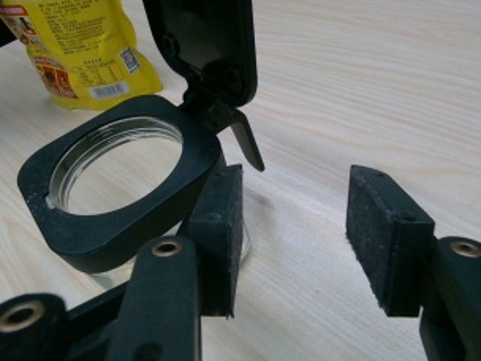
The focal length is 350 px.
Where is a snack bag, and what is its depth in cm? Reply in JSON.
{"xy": [64, 16], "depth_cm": 25.9}
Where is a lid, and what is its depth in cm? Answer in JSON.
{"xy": [198, 10], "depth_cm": 12.8}
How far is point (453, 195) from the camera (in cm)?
20.8
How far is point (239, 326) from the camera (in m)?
0.173
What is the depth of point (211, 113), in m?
0.153
